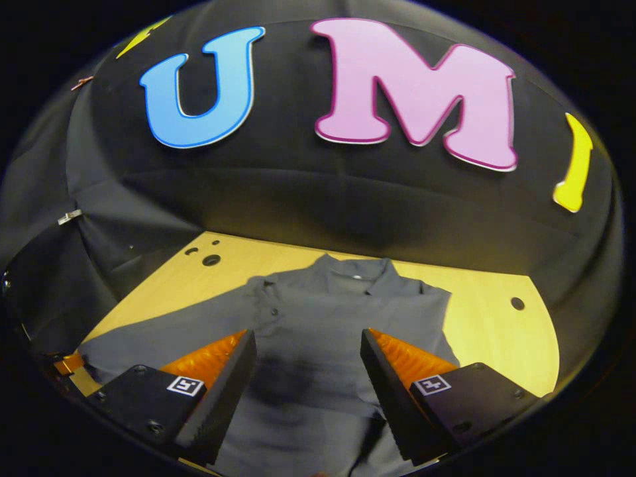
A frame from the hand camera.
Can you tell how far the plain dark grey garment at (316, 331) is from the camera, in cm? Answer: about 32.9 centimetres
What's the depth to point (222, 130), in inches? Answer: about 12.4 inches
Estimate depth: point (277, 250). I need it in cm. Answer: about 56.2 centimetres
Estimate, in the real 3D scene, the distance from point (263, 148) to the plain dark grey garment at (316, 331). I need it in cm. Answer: about 37.8 centimetres
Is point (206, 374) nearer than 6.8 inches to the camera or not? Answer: yes
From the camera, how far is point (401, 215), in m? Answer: about 0.407 metres
